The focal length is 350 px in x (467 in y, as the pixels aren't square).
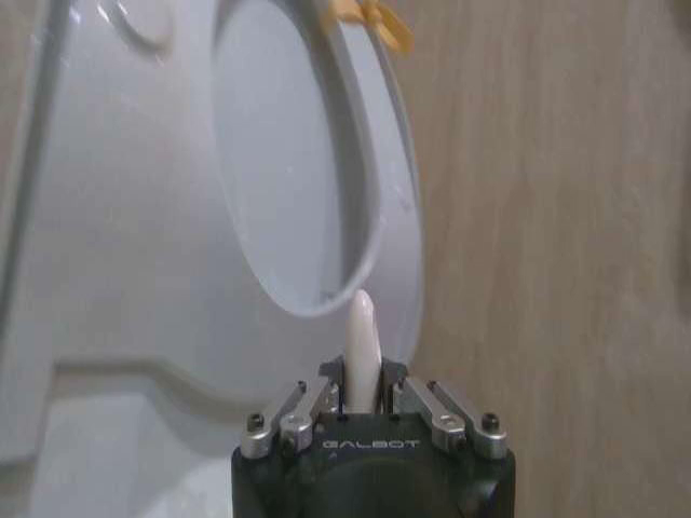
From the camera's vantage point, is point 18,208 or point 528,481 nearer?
point 18,208

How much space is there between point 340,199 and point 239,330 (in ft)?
0.657

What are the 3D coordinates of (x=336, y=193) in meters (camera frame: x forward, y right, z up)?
(0.423, -0.011, 0.063)

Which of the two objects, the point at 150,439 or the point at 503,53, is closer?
the point at 150,439

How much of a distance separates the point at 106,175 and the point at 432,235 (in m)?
0.674

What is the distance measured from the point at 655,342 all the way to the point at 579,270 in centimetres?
12.7

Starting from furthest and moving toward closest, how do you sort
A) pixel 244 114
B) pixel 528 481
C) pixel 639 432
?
pixel 528 481 > pixel 639 432 > pixel 244 114

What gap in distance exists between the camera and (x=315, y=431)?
0.136 metres

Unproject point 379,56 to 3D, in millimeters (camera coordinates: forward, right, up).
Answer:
(482, 48, 216)

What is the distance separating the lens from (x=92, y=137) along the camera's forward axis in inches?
7.26

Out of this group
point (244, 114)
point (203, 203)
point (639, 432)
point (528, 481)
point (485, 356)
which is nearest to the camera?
point (203, 203)

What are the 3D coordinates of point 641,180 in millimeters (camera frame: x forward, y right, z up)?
(545, 474, 99)

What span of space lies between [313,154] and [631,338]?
0.527 m

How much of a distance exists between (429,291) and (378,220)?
418 millimetres

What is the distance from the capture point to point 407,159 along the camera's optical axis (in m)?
0.459

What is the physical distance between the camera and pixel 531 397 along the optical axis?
1.989 feet

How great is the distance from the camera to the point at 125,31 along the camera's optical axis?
0.652ft

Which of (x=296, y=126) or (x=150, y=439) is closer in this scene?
(x=150, y=439)

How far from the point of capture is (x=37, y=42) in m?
0.170

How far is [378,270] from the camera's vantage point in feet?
1.213

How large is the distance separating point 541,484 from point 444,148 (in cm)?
53.0

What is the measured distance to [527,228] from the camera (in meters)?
0.649

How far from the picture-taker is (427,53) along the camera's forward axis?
0.857 metres
